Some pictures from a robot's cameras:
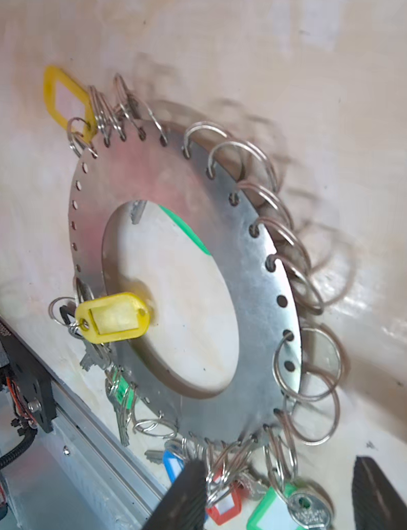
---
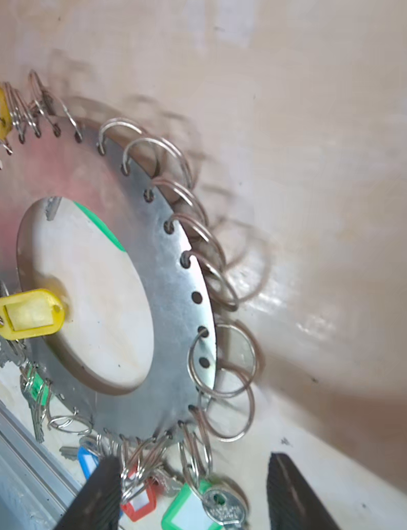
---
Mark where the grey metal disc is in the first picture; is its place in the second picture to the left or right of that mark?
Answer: Left.
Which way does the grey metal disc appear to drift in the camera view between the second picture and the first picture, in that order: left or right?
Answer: Right.
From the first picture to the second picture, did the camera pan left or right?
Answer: Right.
